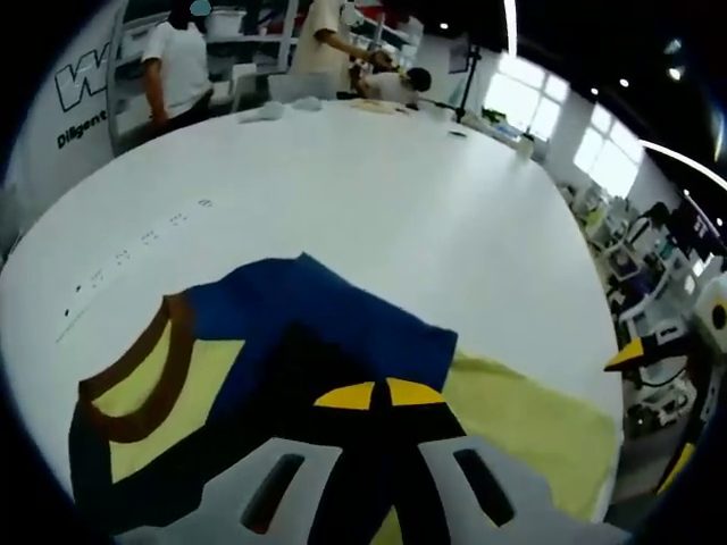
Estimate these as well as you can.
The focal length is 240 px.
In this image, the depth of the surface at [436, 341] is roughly 158 mm.
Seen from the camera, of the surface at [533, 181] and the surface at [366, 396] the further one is the surface at [533, 181].
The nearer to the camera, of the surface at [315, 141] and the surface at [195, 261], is the surface at [195, 261].
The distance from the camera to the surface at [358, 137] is 504 mm.
